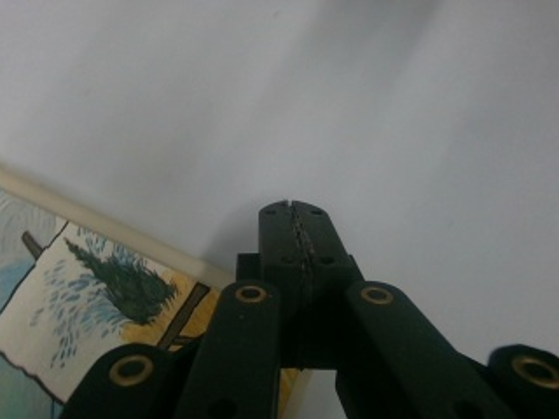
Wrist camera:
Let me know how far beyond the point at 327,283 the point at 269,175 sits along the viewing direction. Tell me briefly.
Around 5.0 centimetres, I think.

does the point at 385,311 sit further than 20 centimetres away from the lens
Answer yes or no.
no

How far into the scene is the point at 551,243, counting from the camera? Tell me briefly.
Maybe 13.6 centimetres.

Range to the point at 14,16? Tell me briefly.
That's 12.8 centimetres.

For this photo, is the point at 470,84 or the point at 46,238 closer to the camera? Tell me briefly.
The nearer one is the point at 46,238.

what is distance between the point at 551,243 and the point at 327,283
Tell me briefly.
10.3 centimetres or so.

